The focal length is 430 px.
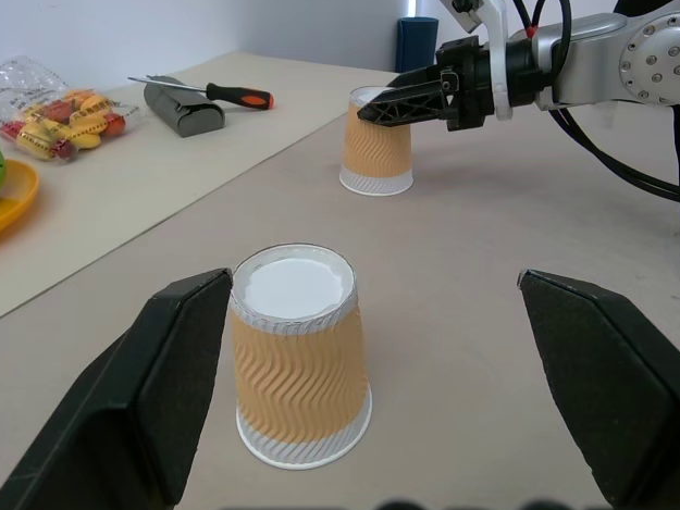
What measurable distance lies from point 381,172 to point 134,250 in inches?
9.06

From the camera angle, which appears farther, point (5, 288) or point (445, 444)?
point (5, 288)

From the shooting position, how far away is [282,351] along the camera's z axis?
0.174 metres

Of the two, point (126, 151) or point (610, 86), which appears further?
point (126, 151)

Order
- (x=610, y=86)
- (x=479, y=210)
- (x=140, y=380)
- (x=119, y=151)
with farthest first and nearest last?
(x=119, y=151) → (x=479, y=210) → (x=610, y=86) → (x=140, y=380)

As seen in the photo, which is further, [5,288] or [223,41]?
[223,41]

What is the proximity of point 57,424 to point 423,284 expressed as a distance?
0.273 meters

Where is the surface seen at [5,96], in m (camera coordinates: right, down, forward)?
(-0.413, -0.197, 0.523)

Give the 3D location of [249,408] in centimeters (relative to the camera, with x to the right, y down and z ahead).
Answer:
(-4.2, 7.2, 19.9)

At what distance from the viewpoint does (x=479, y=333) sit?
27.1cm

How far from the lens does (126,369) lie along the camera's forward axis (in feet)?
0.205

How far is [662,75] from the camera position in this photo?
28.8 cm

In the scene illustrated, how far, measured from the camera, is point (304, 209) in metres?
0.402

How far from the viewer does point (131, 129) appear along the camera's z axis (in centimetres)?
57.8

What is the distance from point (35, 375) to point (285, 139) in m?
0.383

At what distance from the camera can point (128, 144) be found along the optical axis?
53.9 cm

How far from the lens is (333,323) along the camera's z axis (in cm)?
17.9

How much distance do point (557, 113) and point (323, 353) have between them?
30.7 cm

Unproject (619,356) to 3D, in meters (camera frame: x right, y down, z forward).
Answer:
(0.045, 0.016, 0.068)

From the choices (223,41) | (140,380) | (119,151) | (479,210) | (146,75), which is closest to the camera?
(140,380)

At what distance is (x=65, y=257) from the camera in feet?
1.123
